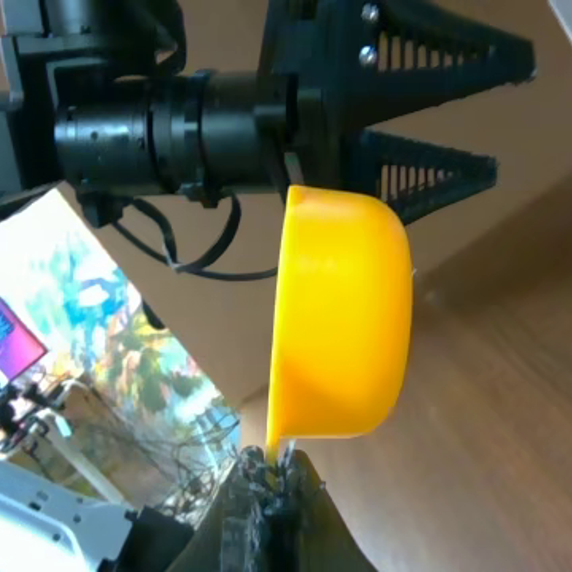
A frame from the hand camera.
How far left or right should I steer the arm to line up with the yellow scoop @ <343, 299>? Reply in plain English. -> Best guess: 13 millimetres to the right.
how far do the fingers have to go forward to get to the yellow scoop @ <343, 299>
Reply in plain English. -> Around 22 millimetres to go.
wrist view, fingers at the yellow scoop @ <343, 299>, up or down? Reply in plain English. -> Nudge it up.
